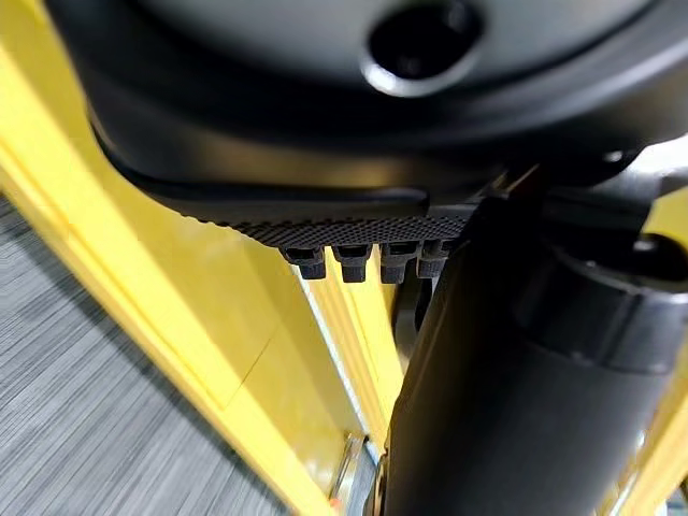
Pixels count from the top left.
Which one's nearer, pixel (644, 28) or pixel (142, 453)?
pixel (644, 28)
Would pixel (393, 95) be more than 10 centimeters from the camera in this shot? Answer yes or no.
no
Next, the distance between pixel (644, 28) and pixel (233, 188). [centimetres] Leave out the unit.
6.4
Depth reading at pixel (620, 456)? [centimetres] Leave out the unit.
5.6
